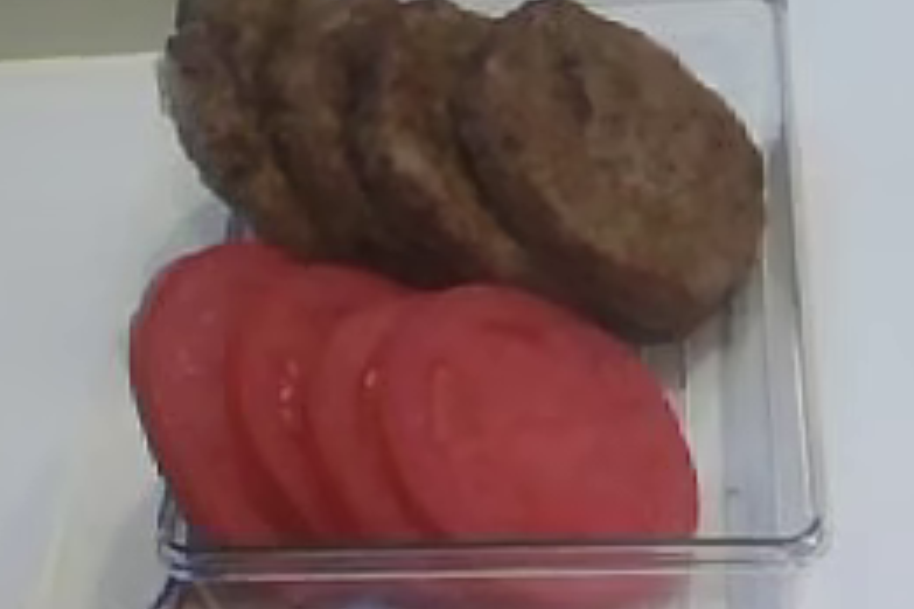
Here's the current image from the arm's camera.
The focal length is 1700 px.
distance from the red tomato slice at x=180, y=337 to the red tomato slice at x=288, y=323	25 millimeters
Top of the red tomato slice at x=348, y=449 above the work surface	54 millimeters
